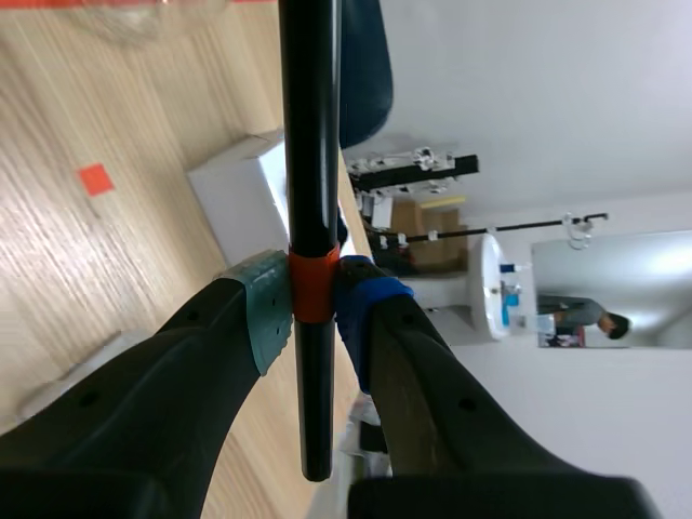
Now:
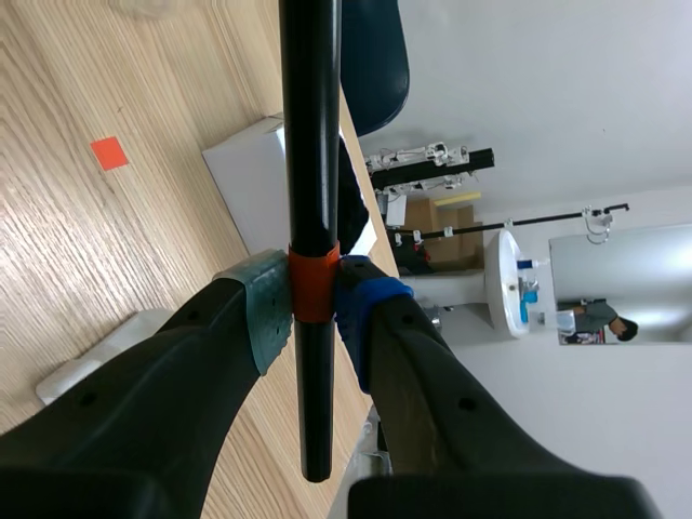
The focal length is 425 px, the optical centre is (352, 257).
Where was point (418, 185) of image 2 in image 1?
[404, 188]
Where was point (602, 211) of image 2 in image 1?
[582, 219]
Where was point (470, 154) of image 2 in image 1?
[456, 159]
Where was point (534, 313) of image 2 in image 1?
[515, 316]
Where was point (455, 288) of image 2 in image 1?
[439, 290]
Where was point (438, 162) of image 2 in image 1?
[424, 167]
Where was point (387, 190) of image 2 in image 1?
[373, 193]
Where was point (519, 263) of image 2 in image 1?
[502, 267]
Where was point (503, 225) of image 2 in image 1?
[486, 230]
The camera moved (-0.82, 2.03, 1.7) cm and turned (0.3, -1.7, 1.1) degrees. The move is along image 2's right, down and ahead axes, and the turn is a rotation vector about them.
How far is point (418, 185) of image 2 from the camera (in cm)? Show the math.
In image 1: (404, 188)
Lens distortion: small
With the camera's turn undone = (404, 188) rotated by (-0.3, 1.7, -1.1) degrees = (415, 189)
Disparity in y = 189 - 185 = 4 px, too small to triangulate
Estimated depth ≈ 211.8 cm
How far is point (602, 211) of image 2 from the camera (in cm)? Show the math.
In image 1: (582, 219)
Lens distortion: small
With the camera's turn undone = (582, 219) rotated by (-0.3, 1.7, -1.1) degrees = (598, 216)
Disparity in y = 216 - 211 = 5 px, too small to triangulate
Estimated depth ≈ 164.4 cm
